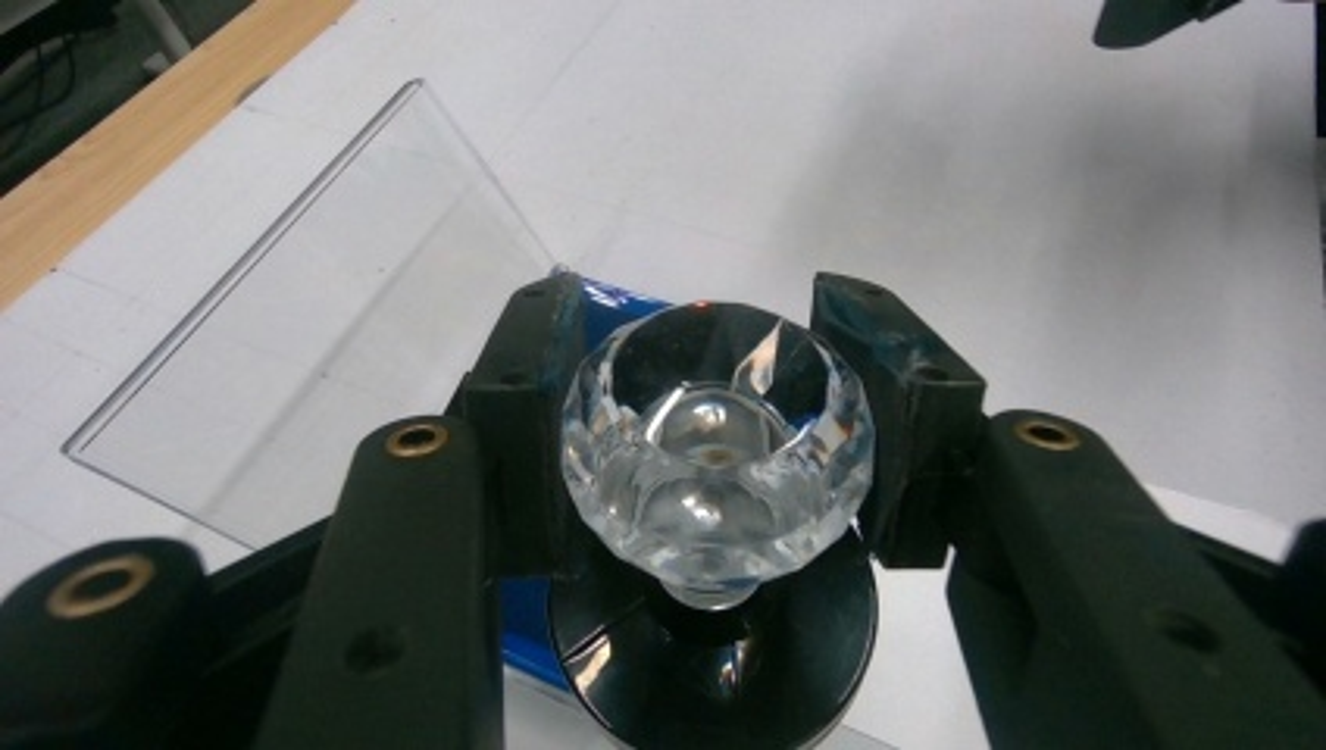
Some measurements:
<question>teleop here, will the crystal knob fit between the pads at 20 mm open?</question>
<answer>No</answer>
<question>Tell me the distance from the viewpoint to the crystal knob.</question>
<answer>98 mm</answer>
